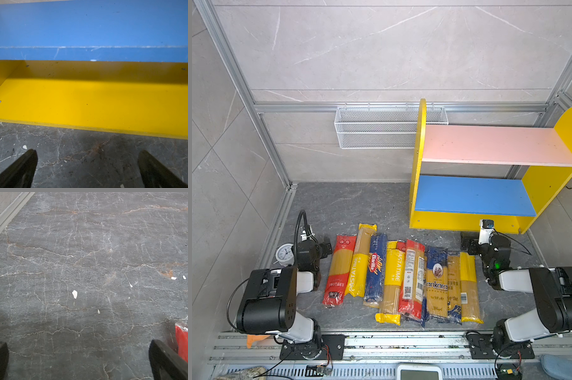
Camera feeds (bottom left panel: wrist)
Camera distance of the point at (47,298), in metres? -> approx. 0.170 m
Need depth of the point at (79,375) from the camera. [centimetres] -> approx. 13.9 cm
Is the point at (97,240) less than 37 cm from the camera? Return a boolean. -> true
